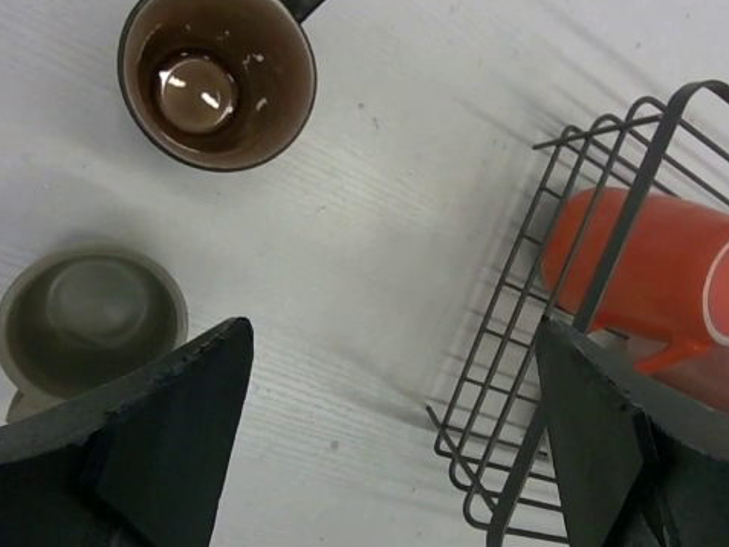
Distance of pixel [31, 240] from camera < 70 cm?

Yes

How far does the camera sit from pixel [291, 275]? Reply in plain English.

Maybe 31.9 cm.

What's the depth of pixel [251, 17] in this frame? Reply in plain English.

That's 22.3 cm.

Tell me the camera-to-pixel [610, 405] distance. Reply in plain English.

It's roughly 8.7 cm from the lens.

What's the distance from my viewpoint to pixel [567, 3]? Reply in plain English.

Roughly 35.2 cm from the viewpoint.

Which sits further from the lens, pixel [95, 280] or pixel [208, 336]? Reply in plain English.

Pixel [95, 280] is deeper.

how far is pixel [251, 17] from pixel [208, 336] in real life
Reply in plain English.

I get 14.2 cm.

